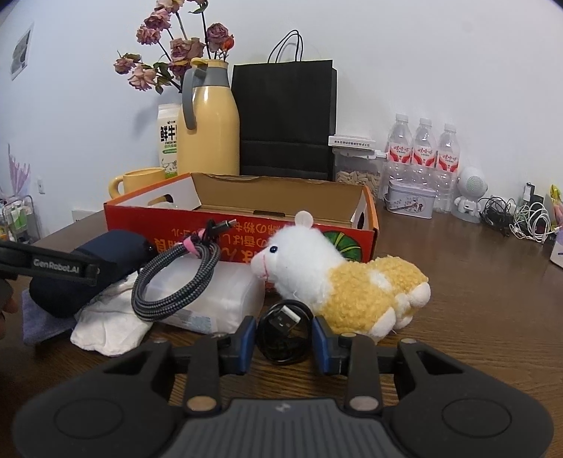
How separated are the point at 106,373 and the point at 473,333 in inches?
11.10

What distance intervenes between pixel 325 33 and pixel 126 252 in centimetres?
70.2

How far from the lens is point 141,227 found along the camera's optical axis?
298mm

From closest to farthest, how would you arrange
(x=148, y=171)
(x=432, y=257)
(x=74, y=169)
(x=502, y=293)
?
(x=502, y=293) → (x=432, y=257) → (x=148, y=171) → (x=74, y=169)

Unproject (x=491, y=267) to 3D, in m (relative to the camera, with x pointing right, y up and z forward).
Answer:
(0.330, -0.051, 0.340)

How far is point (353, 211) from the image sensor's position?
1.512ft

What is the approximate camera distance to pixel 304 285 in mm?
182

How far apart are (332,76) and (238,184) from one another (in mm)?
320

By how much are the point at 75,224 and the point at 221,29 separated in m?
0.528

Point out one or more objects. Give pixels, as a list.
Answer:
- coiled black USB cable [284, 335]

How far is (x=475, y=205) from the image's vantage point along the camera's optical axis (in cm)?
57.8

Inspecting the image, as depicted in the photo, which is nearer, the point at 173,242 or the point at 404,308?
the point at 404,308

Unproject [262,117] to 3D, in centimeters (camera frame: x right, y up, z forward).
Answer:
(-4.6, 26.7, 62.5)

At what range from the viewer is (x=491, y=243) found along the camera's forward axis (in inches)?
17.49

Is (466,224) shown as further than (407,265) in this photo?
Yes

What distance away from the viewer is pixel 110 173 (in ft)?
3.150

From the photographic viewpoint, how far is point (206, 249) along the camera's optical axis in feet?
0.727

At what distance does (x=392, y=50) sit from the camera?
564mm
